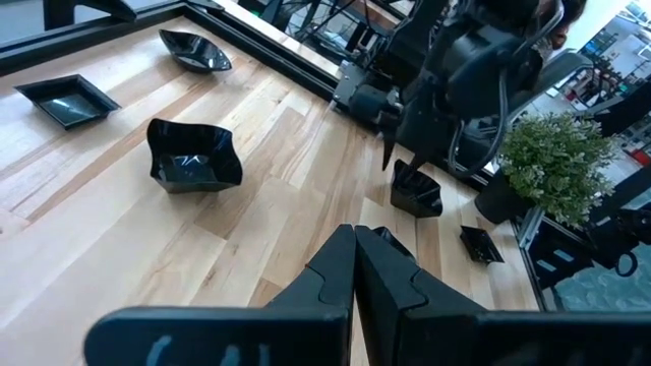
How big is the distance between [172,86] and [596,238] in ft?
2.79

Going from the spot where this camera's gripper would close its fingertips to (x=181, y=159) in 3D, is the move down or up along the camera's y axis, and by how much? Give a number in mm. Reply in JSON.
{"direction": "up", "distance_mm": 48}

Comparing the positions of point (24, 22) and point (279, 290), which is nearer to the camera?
point (279, 290)

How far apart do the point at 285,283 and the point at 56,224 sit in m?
0.20

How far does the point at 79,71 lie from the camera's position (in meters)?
0.38

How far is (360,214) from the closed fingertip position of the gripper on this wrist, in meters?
0.34

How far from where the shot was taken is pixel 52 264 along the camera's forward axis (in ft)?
0.79

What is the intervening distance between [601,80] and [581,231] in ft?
17.56

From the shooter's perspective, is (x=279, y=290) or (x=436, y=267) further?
(x=436, y=267)

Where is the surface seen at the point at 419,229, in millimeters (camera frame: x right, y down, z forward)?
(135, 64, 487)

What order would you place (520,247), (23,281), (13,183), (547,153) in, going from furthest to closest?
(520,247) → (547,153) → (13,183) → (23,281)

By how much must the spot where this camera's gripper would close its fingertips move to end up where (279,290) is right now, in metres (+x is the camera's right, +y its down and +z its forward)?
(-0.057, 0.081, 0.205)

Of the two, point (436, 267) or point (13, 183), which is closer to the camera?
point (13, 183)

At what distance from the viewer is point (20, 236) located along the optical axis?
24.4cm

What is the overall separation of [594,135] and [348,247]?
1.850 feet

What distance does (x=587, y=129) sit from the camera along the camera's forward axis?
0.48m

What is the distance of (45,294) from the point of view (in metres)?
0.23

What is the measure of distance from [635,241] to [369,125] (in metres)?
0.58

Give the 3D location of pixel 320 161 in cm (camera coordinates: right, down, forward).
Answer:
(-1.0, -3.6, 48.6)

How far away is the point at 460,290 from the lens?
43.7 cm

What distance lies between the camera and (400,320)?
0.06 metres

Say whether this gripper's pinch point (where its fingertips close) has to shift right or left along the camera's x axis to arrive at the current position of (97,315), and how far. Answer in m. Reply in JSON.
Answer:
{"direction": "left", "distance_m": 0.175}

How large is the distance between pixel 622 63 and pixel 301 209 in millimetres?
5927

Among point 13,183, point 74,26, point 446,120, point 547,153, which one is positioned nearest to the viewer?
point 13,183

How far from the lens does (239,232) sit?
0.34 metres

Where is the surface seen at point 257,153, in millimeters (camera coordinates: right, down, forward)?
(-92, -43, 432)

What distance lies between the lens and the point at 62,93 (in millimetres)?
341
